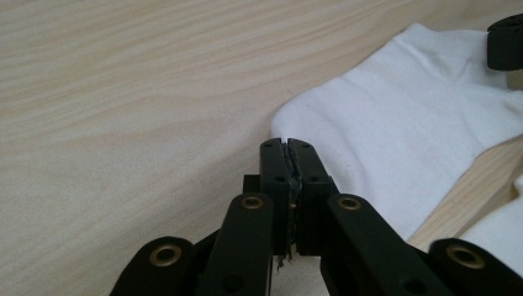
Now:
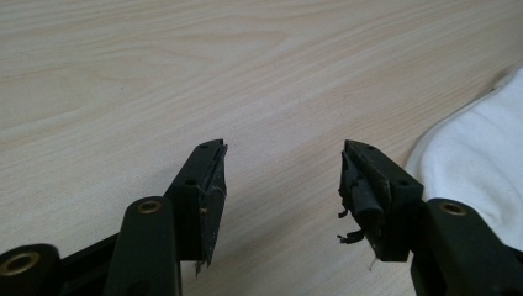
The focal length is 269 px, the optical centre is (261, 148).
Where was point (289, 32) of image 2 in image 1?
[231, 118]
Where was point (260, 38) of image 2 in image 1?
[188, 133]
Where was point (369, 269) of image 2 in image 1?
out of view
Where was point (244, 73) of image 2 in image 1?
[157, 198]
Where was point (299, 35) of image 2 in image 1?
[244, 120]
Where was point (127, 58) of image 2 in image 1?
out of view
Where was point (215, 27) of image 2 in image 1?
[122, 119]
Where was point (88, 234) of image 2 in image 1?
out of view
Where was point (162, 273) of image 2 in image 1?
on the gripper
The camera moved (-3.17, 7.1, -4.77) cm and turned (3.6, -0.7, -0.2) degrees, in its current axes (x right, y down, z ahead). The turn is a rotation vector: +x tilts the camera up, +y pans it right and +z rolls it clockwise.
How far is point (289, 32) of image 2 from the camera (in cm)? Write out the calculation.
In image 1: (231, 118)
Lens distortion: small
With the camera's turn undone = (231, 118) rotated by (-3.6, 0.7, 0.2) degrees = (235, 135)
Shift in y = 135 - 32 = 103 px
Pixels from centre = 135 - 148 = -13 px
Depth = (focal length * move down - pixels from centre * move ahead) / shift = (269 * 7.1 - (-13) * (-4.77)) / 103 = (1909.9 - 62.01) / 103 = 1847.89 / 103 = 17.9 cm
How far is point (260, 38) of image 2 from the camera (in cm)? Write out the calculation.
In image 1: (188, 133)
Lens distortion: small
With the camera's turn undone = (188, 133) rotated by (-3.6, 0.7, 0.2) degrees = (192, 150)
Shift in y = 150 - 38 = 112 px
Pixels from centre = 150 - 148 = 2 px
Depth = (focal length * move down - pixels from centre * move ahead) / shift = (269 * 7.1 - 2 * (-4.77)) / 112 = (1909.9 - (-9.54)) / 112 = 1919.44 / 112 = 17.1 cm
